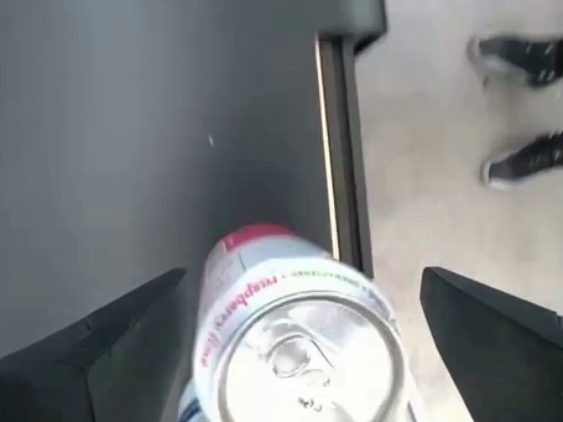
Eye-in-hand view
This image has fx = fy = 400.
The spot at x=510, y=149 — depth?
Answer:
I'd say 119 cm.
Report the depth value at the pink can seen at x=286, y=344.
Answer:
Close to 11 cm.
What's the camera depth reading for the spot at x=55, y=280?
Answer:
22 cm.
